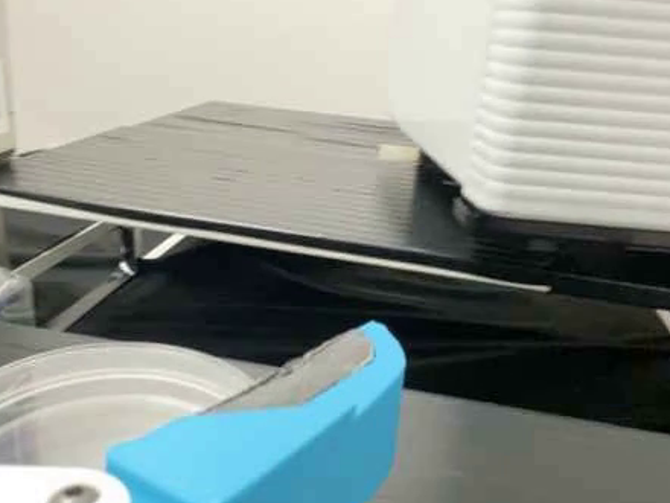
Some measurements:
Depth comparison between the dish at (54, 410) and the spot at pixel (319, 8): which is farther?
The spot at pixel (319, 8)
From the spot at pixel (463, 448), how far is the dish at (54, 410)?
12.8 cm
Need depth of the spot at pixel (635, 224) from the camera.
33.1 cm
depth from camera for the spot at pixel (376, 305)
74.3 cm
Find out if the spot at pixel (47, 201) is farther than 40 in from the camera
No
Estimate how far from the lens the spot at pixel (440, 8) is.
47.0 cm
